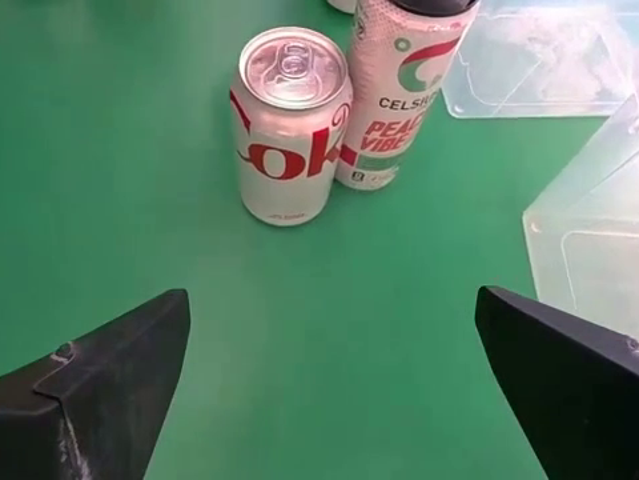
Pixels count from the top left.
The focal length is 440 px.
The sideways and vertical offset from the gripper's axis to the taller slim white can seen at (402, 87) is 4.2 cm right and 5.1 cm up.
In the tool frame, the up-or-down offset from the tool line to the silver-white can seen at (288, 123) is 3.5 cm up.
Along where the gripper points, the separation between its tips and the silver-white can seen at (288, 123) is 12.0 cm.
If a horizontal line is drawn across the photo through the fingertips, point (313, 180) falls above it.
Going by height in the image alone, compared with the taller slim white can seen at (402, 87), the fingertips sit lower.
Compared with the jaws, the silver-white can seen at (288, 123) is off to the left.
